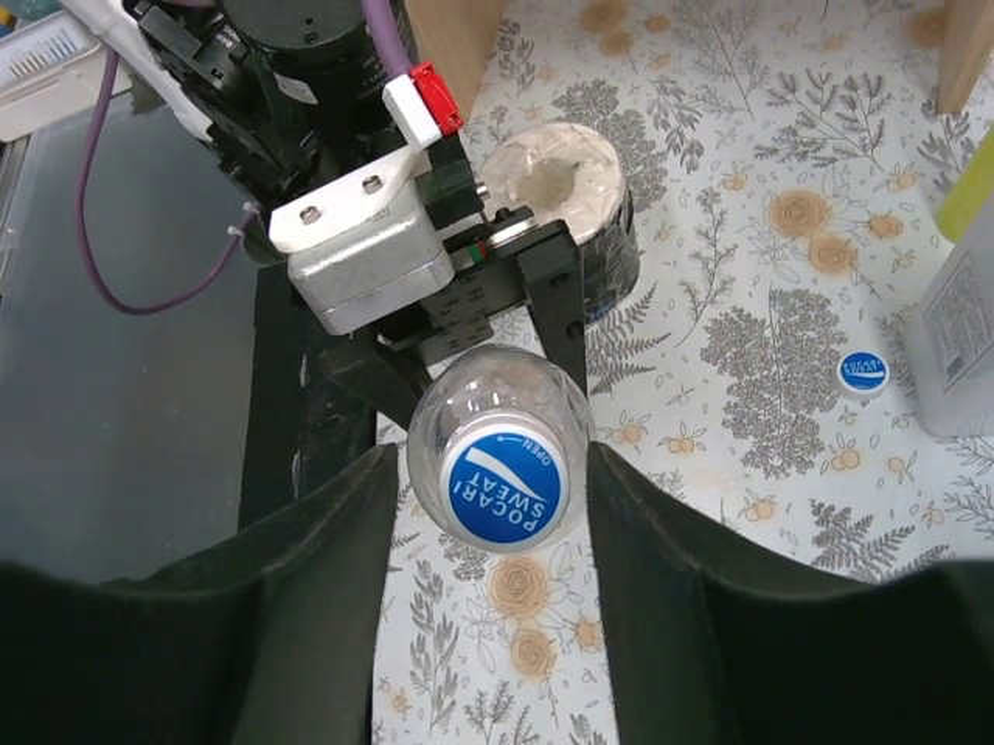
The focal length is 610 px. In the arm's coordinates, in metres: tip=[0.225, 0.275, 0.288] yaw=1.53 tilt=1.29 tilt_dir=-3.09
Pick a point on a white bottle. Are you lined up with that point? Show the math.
White bottle: at (951, 326)
Where the gripper would land if lowered vertically: (491, 457)
Error right in the picture: about 0.181 m
Error up in the picture: about 0.106 m
Picture right, in the arm's axes = (cos(yaw), sin(yaw)) = (cos(1.53), sin(1.53)) = (0.041, 0.999)
Picture up, in the arm's axes = (-sin(yaw), cos(yaw)) = (-0.999, 0.041)
Move = error right * picture right + error up * picture up = 0.181 * (0.041, 0.999) + 0.106 * (-0.999, 0.041) = (-0.098, 0.185) m
Target = tip + move = (0.225, 0.275) + (-0.098, 0.185) = (0.127, 0.460) m
Length of the move = sqrt((-0.098)^2 + 0.185^2) = 0.209 m
Lined up (within 0.02 m)? 0.209 >= 0.02, so no
